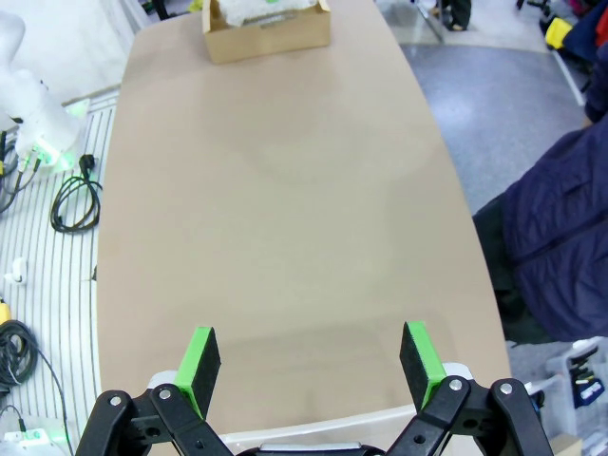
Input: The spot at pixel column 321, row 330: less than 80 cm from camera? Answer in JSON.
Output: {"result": true}
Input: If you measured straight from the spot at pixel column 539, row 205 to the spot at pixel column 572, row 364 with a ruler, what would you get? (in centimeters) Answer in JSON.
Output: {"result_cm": 120.6}
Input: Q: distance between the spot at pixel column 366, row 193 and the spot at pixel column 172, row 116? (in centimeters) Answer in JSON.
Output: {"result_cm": 38.0}
